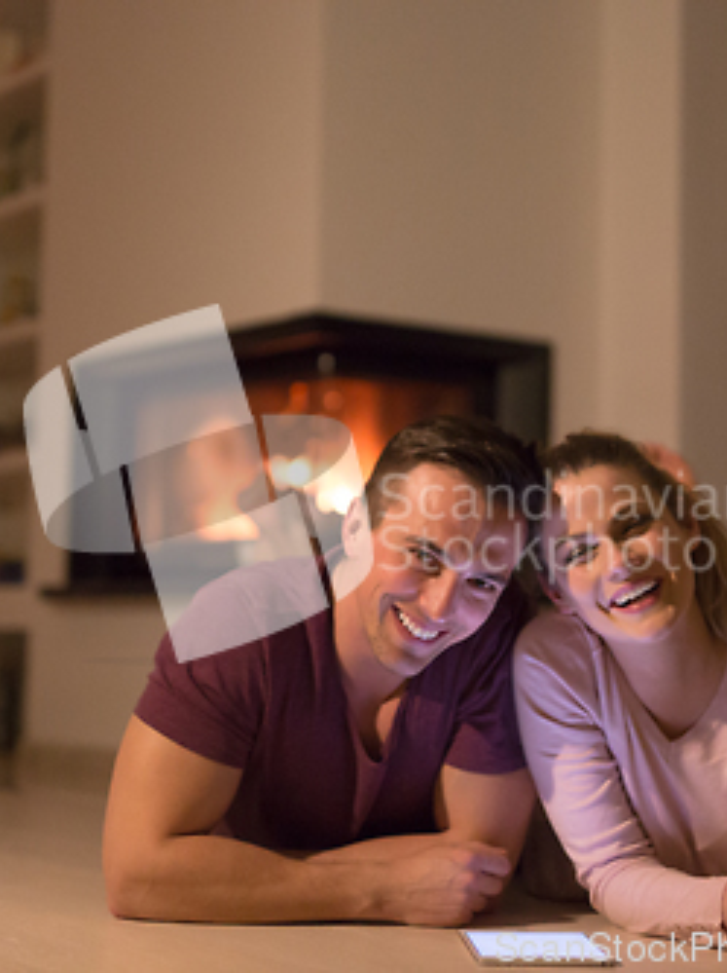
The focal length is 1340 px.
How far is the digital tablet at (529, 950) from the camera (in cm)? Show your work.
Edges: (467, 948), (609, 948)
Physical size ≈ 16.1 cm
Apparent size = 609 - 467 = 142 px
Depth = focal length · physical size / apparent size = 1340 · 16.1 / 142 = 151.9 cm
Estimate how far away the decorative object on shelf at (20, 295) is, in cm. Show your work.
Edges: (17, 273), (17, 320)
Physical size ≈ 16.4 cm
Apparent size = 320 - 273 = 47 px
Depth = focal length · physical size / apparent size = 1340 · 16.4 / 47 = 467.6 cm
